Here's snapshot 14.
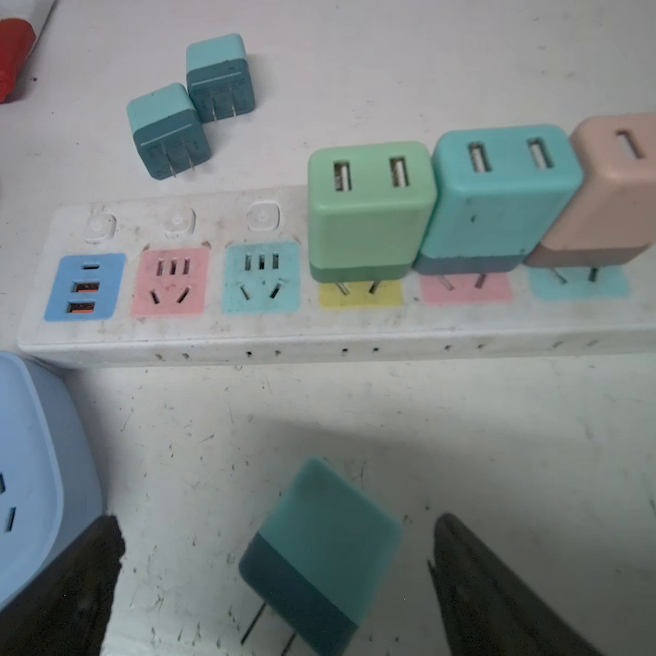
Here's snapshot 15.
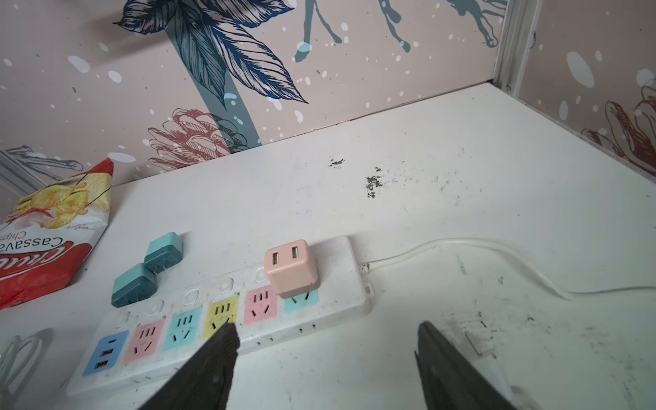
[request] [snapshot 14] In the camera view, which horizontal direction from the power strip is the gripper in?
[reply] right
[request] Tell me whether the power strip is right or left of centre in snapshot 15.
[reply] left
